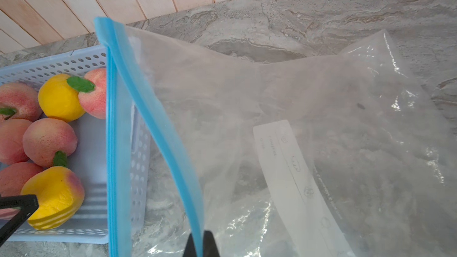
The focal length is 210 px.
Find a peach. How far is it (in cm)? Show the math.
Pixel: (50, 136)
Edge pixels: (36, 121), (56, 152)
Apparent span = √((56 - 36)² + (152 - 121)²) = 37 px
Actual span ≈ 5.4 cm
Depth = focal length × actual span / apparent span = 210 × 5.4 / 37 = 30.6 cm
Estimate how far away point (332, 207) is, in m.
0.247
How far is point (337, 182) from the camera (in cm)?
25.5
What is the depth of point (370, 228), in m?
0.232
